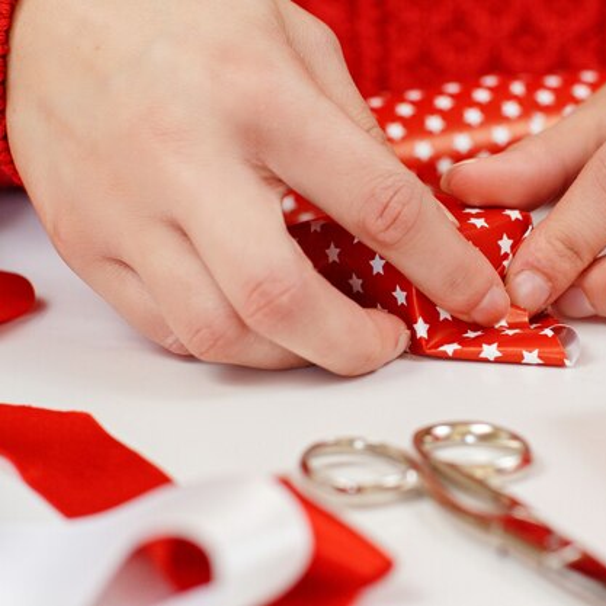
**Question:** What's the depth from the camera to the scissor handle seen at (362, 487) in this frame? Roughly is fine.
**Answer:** Somewhere near 411 millimetres.

